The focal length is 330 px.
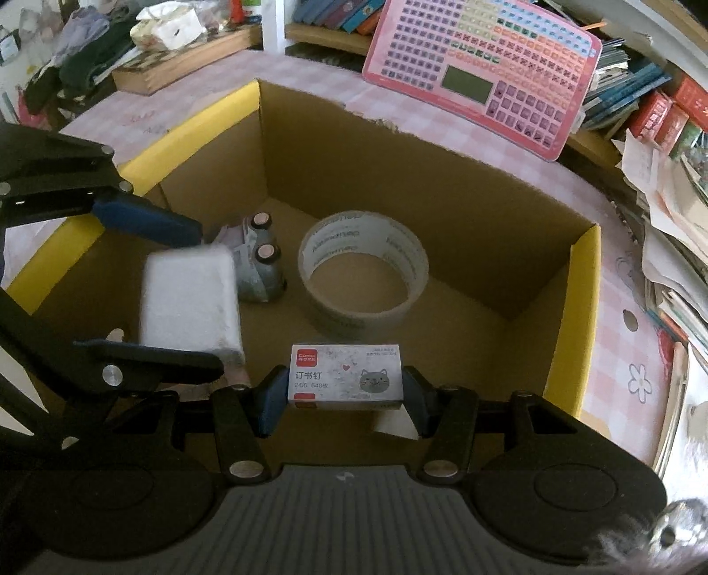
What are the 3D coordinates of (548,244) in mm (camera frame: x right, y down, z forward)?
(123, -29, 167)

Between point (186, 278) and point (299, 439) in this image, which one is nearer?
point (186, 278)

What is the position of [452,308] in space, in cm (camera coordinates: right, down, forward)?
(8.4, 1.1, 24.1)

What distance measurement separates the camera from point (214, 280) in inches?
5.13

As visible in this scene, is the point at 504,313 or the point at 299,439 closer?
the point at 299,439

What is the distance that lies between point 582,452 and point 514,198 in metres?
0.15

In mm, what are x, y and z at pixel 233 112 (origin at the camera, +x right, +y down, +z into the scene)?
(-72, -121, 188)

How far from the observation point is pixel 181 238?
0.498ft

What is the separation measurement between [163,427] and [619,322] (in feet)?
1.23

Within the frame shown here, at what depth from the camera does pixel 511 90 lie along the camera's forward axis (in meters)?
0.35

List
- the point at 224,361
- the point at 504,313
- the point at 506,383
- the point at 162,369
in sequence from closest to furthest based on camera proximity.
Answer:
the point at 162,369 < the point at 224,361 < the point at 506,383 < the point at 504,313

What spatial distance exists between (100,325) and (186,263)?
0.336ft

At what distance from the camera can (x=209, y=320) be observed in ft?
0.40

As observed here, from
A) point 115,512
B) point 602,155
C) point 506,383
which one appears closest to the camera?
point 115,512

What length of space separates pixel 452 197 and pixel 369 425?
0.15 m

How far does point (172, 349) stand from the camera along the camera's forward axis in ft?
0.35

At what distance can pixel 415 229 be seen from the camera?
22.3 centimetres

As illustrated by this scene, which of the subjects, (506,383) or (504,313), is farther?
(504,313)

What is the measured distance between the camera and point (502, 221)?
0.18 m

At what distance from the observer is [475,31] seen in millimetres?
323

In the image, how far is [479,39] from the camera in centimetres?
32.7

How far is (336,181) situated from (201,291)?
0.14m

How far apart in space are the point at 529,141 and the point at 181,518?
502 mm
